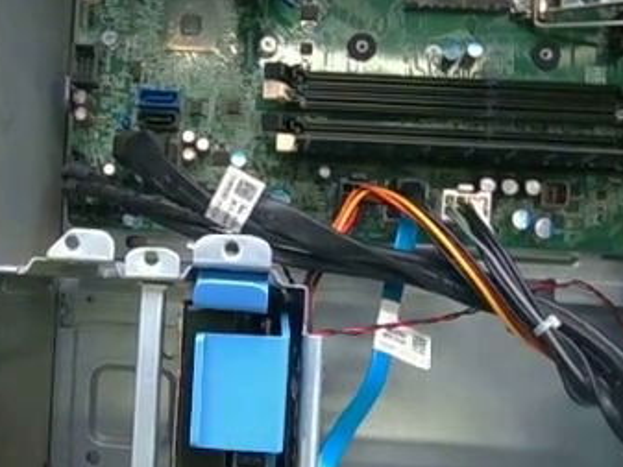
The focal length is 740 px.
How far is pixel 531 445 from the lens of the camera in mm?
324

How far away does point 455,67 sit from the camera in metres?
0.315

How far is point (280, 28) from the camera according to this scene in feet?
1.021

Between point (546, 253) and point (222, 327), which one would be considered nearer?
point (222, 327)

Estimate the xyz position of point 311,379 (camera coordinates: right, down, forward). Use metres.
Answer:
(0.000, 0.035, 0.173)

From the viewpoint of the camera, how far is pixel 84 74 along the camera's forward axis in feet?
0.978

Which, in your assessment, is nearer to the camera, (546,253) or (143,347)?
(143,347)

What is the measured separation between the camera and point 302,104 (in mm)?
298

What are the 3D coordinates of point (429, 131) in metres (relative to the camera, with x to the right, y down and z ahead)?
(0.046, -0.040, 0.305)

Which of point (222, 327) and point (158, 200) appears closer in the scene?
point (222, 327)

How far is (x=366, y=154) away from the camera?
29.7 cm

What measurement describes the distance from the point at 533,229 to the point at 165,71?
164 millimetres

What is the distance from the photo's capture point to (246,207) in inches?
9.29

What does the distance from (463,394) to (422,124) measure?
11.7 centimetres

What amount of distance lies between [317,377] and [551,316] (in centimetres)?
11.4

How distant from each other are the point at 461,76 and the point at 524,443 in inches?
6.24

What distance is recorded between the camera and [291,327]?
0.575 feet

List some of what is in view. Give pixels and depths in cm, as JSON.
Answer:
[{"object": "drive cage", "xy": [104, 392], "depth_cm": 30.8}, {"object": "disk", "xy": [241, 392], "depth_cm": 16.0}]
